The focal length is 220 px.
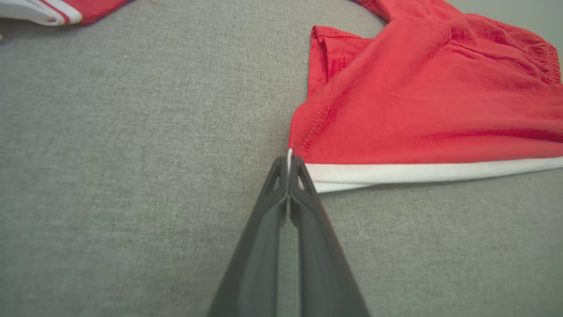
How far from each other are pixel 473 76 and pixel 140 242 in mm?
288

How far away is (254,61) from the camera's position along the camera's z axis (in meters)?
0.150

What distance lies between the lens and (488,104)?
178mm

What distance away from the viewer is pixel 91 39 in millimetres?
133

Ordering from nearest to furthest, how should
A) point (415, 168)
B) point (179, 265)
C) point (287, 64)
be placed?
point (179, 265)
point (415, 168)
point (287, 64)

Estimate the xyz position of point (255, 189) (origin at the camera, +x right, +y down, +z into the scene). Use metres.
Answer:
(-0.013, 0.020, 0.108)

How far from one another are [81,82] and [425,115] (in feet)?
0.733

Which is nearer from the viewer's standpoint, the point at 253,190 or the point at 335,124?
the point at 253,190

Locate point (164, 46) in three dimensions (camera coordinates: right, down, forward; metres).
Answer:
(-0.079, -0.070, 0.142)

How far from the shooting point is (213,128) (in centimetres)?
11.8

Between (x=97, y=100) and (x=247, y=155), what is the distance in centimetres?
8.7

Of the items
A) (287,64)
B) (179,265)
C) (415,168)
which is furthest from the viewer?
(287,64)

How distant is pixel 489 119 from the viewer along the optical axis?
165mm

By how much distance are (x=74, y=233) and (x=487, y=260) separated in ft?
0.694

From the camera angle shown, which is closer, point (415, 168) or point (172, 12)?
point (415, 168)

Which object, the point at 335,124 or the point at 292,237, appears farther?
the point at 335,124

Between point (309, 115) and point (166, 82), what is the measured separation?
0.089m

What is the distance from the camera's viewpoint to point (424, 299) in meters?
0.104

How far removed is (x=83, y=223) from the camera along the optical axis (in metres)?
0.087

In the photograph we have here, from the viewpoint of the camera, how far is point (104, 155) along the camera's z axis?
10.0cm

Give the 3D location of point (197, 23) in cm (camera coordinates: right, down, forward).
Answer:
(-6.5, -9.8, 16.1)

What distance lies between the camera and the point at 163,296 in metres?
0.083
